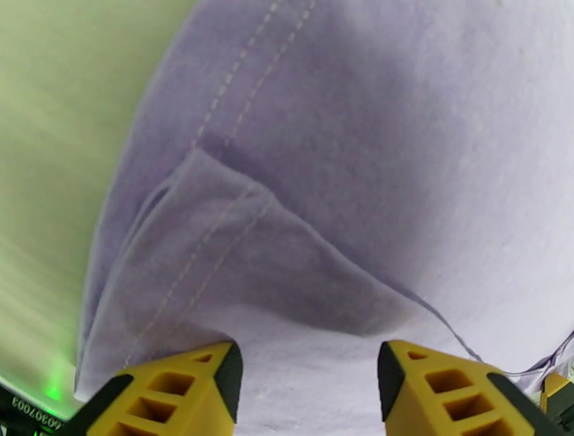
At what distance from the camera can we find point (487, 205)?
93mm

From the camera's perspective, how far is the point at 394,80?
6.9cm

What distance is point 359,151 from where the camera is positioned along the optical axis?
0.075m

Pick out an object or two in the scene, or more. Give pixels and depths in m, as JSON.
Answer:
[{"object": "double-stitched hem", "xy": [236, 82], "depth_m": 0.062}]

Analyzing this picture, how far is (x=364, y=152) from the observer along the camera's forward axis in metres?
0.075

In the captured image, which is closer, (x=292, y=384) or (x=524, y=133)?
(x=524, y=133)

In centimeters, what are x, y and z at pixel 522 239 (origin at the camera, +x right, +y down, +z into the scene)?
(10.1, 1.0, 10.7)

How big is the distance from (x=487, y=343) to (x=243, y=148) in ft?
0.535

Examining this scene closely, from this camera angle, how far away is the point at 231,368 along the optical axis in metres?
0.085

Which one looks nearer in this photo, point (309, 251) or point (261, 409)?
point (309, 251)

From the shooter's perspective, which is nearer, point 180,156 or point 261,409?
point 180,156

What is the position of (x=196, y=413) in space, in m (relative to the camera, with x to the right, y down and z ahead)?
(-0.020, 0.042, 0.056)

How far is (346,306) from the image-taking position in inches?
3.61

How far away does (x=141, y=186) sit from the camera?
67 mm

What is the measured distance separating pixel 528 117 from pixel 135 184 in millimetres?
123

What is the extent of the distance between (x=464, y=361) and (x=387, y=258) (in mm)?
39

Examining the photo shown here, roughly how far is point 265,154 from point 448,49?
5.7cm

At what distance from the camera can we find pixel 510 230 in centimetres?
10.2
